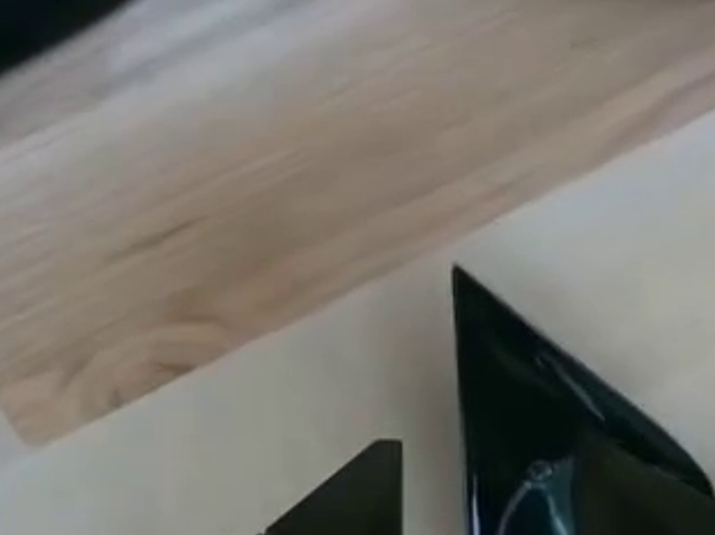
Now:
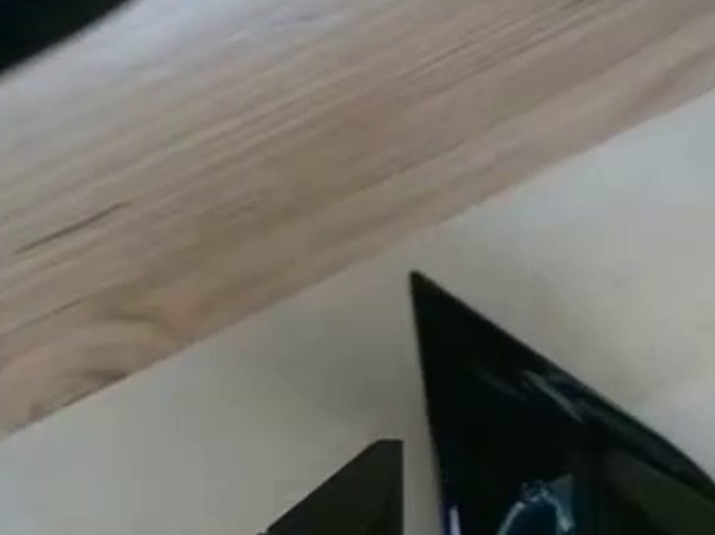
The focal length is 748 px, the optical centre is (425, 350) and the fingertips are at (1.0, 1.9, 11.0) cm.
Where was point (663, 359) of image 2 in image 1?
[655, 352]
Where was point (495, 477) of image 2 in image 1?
[509, 456]
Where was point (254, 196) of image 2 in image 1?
[307, 211]
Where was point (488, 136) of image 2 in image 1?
[506, 159]
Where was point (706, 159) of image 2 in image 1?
[691, 178]
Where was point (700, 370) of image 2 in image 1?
[687, 363]
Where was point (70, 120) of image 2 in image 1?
[149, 149]
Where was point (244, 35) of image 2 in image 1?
[297, 77]
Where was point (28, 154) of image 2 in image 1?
[115, 178]
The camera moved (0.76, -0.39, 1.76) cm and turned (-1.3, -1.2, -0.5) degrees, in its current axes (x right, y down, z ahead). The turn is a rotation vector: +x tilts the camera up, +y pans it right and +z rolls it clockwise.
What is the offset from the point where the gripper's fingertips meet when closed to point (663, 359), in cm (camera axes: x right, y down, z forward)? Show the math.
Same point in image 1: (655, 352)
Lens distortion: small
Corrected for the turn = (655, 352) rotated by (1.3, 1.2, 0.5) degrees = (672, 337)
Shift in y = 337 − 359 = -22 px
Pixels from centre = 337 − 350 = -13 px
Depth = (focal length × move down − pixels from centre × move ahead) ÷ shift = (748 × (-0.39) − (-13) × 1.76) ÷ (-22) = (-291.72 − (-22.88)) ÷ (-22) = -268.84 ÷ (-22) = 12.2 cm
Right of the camera = (x − centre x) × depth ÷ focal length = (663 − 425) × 12.2 ÷ 748 = 3.9 cm
Down from the camera = (y − centre y) × depth ÷ focal length = (359 − 350) × 12.2 ÷ 748 = 0.1 cm
From the fingertips = (right, down, depth) − fingertips = (3.9, 0.1, 12.2) − (1.0, 1.9, 11.0) = (2.9, -1.8, 1.2) cm
Between the fingers? no
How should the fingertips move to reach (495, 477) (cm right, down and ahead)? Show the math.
Same point in image 1: (509, 456)
Lens distortion: small
Corrected for the turn = (509, 456) rotated by (1.3, 1.2, 0.5) degrees = (524, 440)
Shift in y = 440 − 477 = -37 px
Pixels from centre = 440 − 350 = 90 px
Depth = (focal length × move down − pixels from centre × move ahead) ÷ shift = (748 × (-0.39) − 90 × 1.76) ÷ (-37) = (-291.72 − 158.4) ÷ (-37) = -450.12 ÷ (-37) = 12.2 cm
Right of the camera = (x − centre x) × depth ÷ focal length = (495 − 425) × 12.2 ÷ 748 = 1.1 cm
Down from the camera = (y − centre y) × depth ÷ focal length = (477 − 350) × 12.2 ÷ 748 = 2.1 cm
From the fingertips = (right, down, depth) − fingertips = (1.1, 2.1, 12.2) − (1.0, 1.9, 11.0) = (0.1, 0.2, 1.2) cm
Between the fingers? maybe
